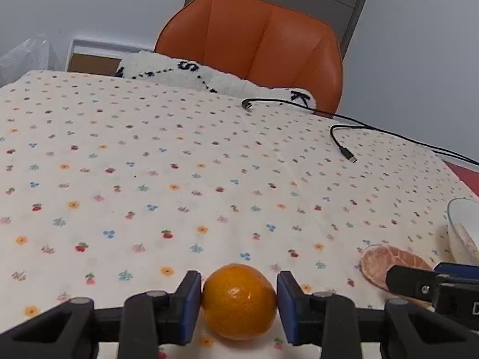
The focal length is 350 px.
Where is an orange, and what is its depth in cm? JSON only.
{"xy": [238, 303], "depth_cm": 14.2}
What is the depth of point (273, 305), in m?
0.148
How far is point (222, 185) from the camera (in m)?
0.286
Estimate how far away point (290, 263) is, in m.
0.230
